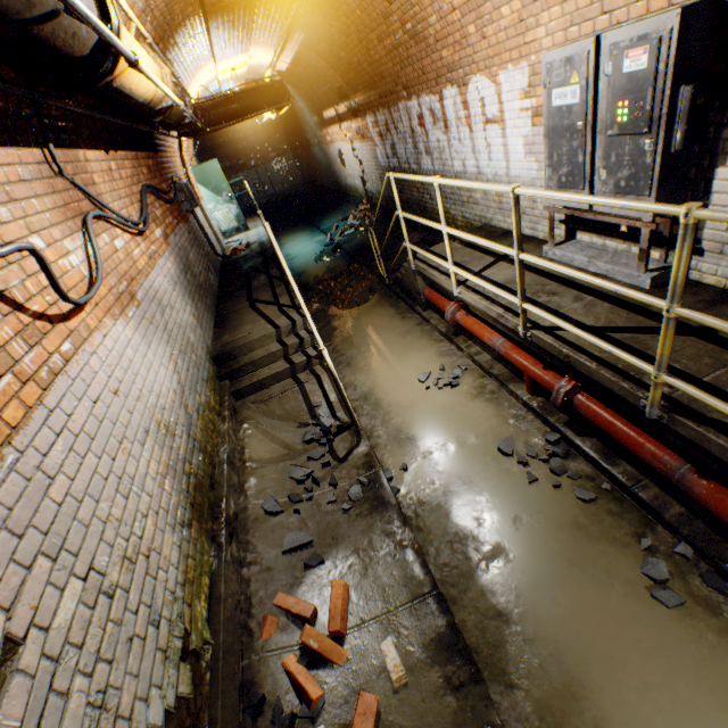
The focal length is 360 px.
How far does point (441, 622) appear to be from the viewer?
2480 millimetres

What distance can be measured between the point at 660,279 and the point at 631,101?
4.80 ft

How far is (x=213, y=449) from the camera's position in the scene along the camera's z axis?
368 centimetres

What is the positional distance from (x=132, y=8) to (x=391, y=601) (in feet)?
20.1

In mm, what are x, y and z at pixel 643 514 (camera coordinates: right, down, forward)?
(2107, 1137, 2746)

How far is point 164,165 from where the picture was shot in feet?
22.4

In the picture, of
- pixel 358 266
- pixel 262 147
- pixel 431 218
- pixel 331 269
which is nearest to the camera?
pixel 431 218

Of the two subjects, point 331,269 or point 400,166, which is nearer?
point 400,166

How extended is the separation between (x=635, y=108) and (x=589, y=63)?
0.58 meters

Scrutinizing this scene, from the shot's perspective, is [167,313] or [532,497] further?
[167,313]

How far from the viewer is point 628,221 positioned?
10.4 feet

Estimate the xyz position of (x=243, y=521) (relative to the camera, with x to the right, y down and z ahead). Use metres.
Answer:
(-1.06, 1.40, 3.22)

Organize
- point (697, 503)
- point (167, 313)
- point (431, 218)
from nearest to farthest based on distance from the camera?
1. point (697, 503)
2. point (167, 313)
3. point (431, 218)

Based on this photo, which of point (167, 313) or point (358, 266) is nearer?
point (167, 313)

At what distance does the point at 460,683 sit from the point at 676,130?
156 inches

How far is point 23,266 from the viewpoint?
2053mm

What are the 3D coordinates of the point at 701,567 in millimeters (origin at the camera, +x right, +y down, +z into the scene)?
(2224, 1339, 2400)

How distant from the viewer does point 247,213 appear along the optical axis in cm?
1512

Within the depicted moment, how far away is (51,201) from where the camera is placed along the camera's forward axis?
2.55 meters

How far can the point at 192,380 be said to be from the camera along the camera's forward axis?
395 cm

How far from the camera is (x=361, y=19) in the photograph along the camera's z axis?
5570 mm

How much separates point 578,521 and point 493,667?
1223 millimetres

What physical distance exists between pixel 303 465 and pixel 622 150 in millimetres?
4036
